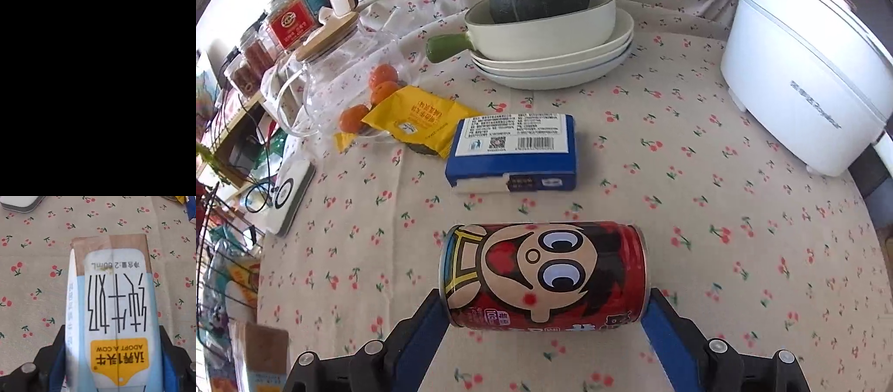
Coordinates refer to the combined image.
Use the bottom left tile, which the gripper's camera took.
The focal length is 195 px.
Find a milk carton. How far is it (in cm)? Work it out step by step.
Location: (114, 336)
Edge pixels: (65, 341), (160, 337)
Span in the image = sqrt((160 - 65)**2 + (341 - 337)**2) = 95 px
Real span ~ 4.9 cm
Distance from the camera = focal length * real span / span in the image = 195 * 4.9 / 95 = 10.1 cm
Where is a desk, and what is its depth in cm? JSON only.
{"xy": [25, 260], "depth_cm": 20.2}
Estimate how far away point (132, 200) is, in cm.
26.4
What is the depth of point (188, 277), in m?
0.220
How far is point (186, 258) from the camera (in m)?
0.231
